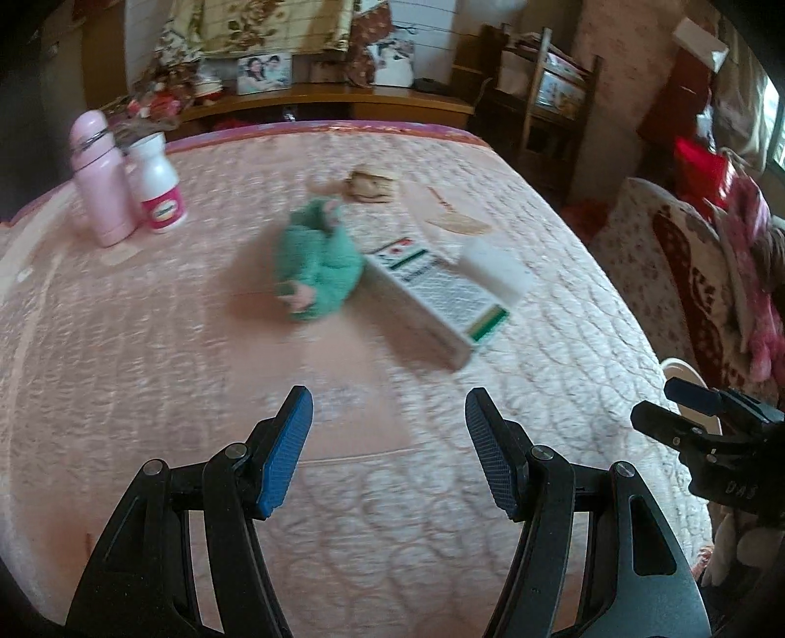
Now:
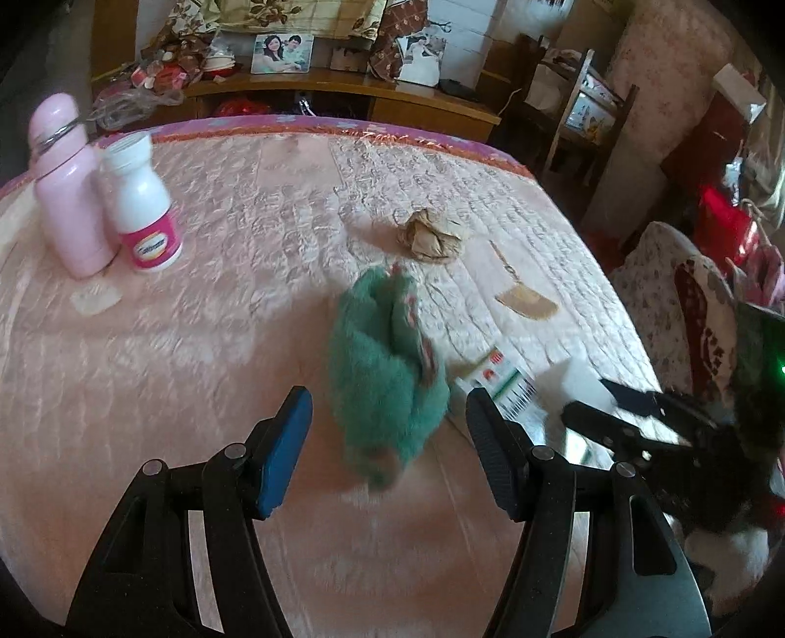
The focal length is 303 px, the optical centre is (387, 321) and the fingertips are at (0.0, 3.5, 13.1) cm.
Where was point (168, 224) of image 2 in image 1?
[176, 194]
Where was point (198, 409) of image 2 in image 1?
[193, 297]
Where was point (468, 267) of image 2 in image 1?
[404, 204]
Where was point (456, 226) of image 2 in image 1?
[385, 171]
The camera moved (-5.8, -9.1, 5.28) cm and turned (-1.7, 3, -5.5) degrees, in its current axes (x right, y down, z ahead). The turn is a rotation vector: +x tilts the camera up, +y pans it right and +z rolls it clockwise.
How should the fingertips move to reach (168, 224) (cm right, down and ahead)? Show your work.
Same point in image 1: (176, 194)
Lens distortion: too large to triangulate
Depth by eye: about 17.4 cm
Right of the camera: about -16.5 cm
Down from the camera: about -7.3 cm
Offset = (right, down, depth) - fingertips = (-16.5, -7.3, 17.4) - (0.0, 3.5, 13.1) = (-16.5, -10.8, 4.3) cm
If I closed now, would that point be between the fingertips? no
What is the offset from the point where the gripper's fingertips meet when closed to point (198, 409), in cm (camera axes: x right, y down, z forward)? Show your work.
Same point in image 1: (193, 297)
Lens distortion: too large to triangulate
Depth by eye: about 14.4 cm
Right of the camera: about -10.9 cm
Down from the camera: about 5.0 cm
Offset = (right, down, depth) - fingertips = (-10.9, 5.0, 14.4) - (0.0, 3.5, 13.1) = (-10.9, 1.5, 1.3) cm
If I closed now, would that point be between the fingertips? no
